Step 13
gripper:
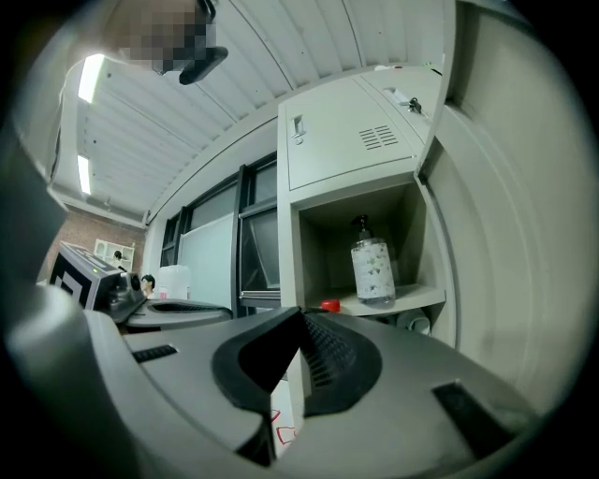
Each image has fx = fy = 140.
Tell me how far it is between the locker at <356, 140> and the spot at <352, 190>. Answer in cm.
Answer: I'd say 11.7 centimeters.
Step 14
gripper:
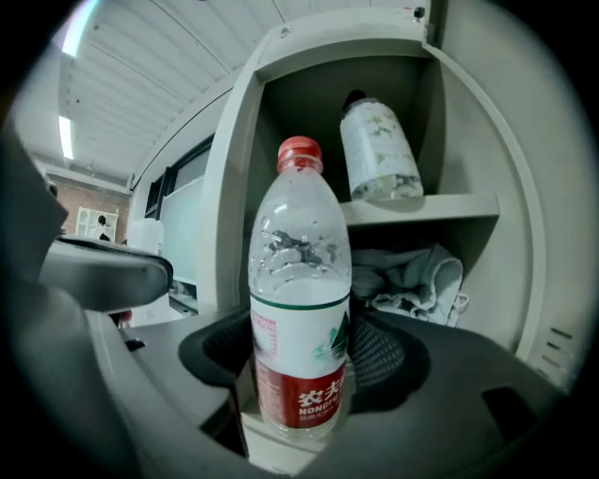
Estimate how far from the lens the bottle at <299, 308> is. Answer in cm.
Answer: Depth: 5.6 centimeters.
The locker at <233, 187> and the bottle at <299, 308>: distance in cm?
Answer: That's roughly 10.9 centimeters.
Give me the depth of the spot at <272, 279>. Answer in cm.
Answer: 6.1 centimeters or so.
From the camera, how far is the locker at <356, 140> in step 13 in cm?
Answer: Close to 24.9 centimeters.
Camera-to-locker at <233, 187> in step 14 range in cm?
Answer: Around 11.2 centimeters.
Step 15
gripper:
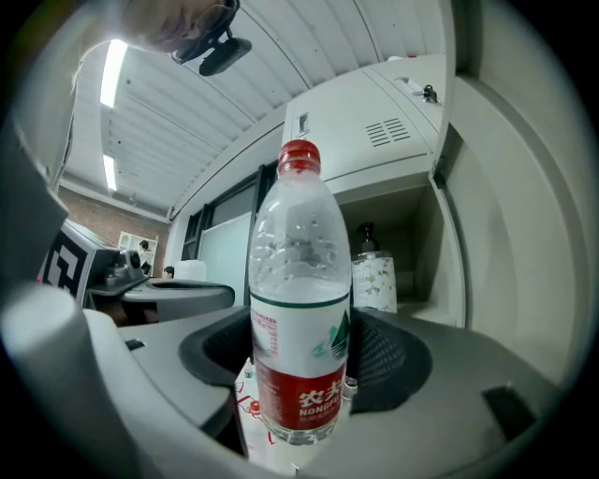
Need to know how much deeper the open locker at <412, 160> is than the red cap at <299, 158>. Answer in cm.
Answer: I'd say 7.3 centimeters.
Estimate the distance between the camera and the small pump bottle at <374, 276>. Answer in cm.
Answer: 19.2 centimeters.
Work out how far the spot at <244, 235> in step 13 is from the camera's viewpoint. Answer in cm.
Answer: 131.8 centimeters or so.
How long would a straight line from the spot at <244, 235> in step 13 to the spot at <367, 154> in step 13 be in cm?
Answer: The distance is about 128.9 centimeters.
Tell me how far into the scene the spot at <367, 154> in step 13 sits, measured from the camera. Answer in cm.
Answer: The camera is 23.3 centimeters from the spot at <367, 154> in step 13.
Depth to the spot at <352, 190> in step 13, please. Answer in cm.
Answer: Depth: 24.2 centimeters.
